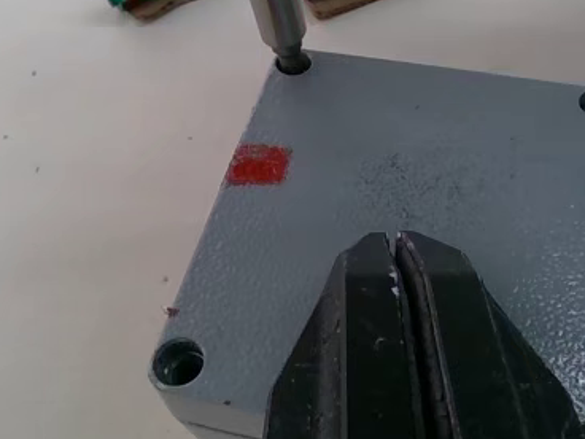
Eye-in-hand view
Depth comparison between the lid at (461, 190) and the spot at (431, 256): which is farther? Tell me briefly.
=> The lid at (461, 190) is deeper.
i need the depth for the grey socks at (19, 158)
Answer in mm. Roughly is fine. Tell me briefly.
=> I'd need a view that shows the grey socks, and this one doesn't.
